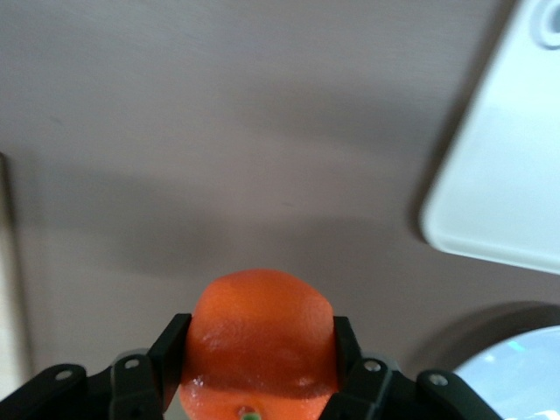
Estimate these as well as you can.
- front-most of point <72, 44>, point <491, 169>: point <72, 44>
- sensor-to-point <87, 172> distance (millimeters): 239
- lens-to-point <57, 173> distance (millimeters): 238
- sensor-to-point <292, 40> distance (millimeters): 212
- distance from camera to point <462, 97> (millimeters): 233
- point <73, 145> range from camera (millimeters): 231
